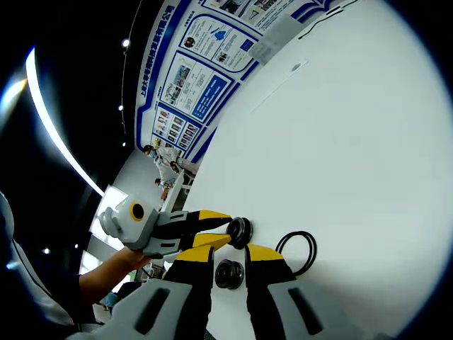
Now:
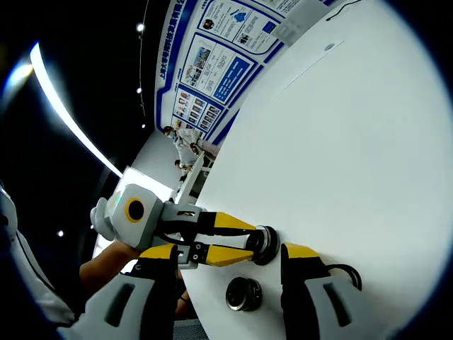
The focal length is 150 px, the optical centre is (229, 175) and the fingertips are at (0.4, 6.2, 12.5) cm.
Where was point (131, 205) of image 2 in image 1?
[134, 207]
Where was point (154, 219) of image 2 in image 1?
[152, 222]
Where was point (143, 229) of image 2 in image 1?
[143, 227]
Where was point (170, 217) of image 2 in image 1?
[164, 222]
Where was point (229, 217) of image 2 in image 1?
[210, 212]
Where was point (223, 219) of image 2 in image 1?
[205, 213]
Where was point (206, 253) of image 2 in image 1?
[192, 240]
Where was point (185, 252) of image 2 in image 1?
[176, 243]
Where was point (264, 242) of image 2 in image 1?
[240, 230]
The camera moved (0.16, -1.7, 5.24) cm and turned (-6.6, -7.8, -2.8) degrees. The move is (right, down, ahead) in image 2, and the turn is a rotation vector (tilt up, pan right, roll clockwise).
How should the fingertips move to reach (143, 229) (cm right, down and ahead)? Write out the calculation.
Match in image 1: (143, 227)
Lens distortion: significant, but it mostly cancels in the depth
With the camera's turn undone = (143, 227) rotated by (6.6, 7.8, 2.8) degrees = (169, 202)
Shift in y = 202 - 229 = -27 px
Pixels from centre = 202 - 175 = 27 px
Depth = (focal length * move down - pixels from centre * move ahead) / shift = (150 * (-1.7) - 27 * 5.24) / (-27) = (-255 - 141.48) / (-27) = -396.48 / (-27) = 14.7 cm
Right of the camera: about -10.1 cm
Down from the camera: about 6.3 cm
Offset = (right, down, depth) - fingertips = (-10.1, 6.3, 14.7) - (0.4, 6.2, 12.5) = (-10.5, 0.1, 2.2) cm
Is that point where the fingertips would close? no
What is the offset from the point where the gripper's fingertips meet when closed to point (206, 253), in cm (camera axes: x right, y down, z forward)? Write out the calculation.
Match in image 1: (192, 240)
Lens distortion: small
With the camera's turn undone = (192, 240) rotated by (6.6, 7.8, 2.8) degrees = (212, 218)
Shift in y = 218 - 253 = -35 px
Pixels from centre = 218 - 175 = 43 px
Depth = (focal length * move down - pixels from centre * move ahead) / shift = (150 * (-1.7) - 43 * 5.24) / (-35) = (-255 - 225.32) / (-35) = -480.32 / (-35) = 13.7 cm
Right of the camera: about -2.4 cm
Down from the camera: about 7.9 cm
Offset = (right, down, depth) - fingertips = (-2.4, 7.9, 13.7) - (0.4, 6.2, 12.5) = (-2.8, 1.7, 1.2) cm
Is that point where the fingertips would close? maybe
